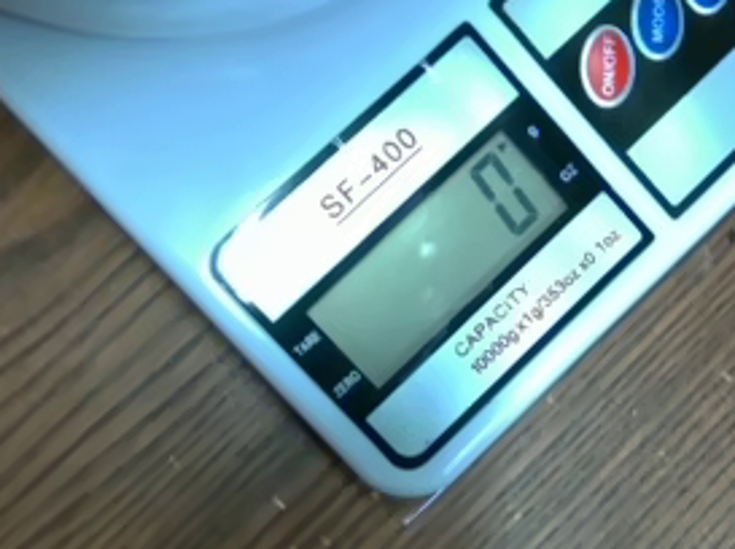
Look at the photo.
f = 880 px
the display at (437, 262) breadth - 2 cm.
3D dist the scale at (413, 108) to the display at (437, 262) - 3 cm.
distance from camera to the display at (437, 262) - 16 cm.
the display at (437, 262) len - 5 cm.
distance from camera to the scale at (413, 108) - 16 cm.
